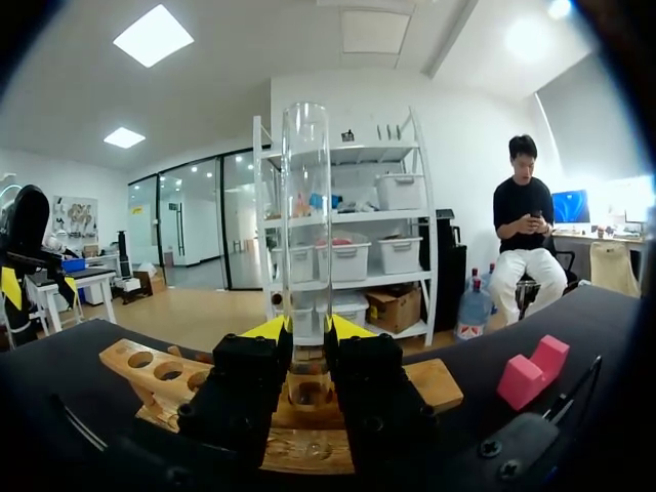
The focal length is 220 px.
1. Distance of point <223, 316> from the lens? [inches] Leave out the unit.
88
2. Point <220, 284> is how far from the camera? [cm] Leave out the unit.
351
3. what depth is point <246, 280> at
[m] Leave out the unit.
3.40
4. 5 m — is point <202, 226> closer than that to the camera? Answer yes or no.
Yes
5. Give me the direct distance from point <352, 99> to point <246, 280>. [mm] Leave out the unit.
2991
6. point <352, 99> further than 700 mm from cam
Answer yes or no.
Yes
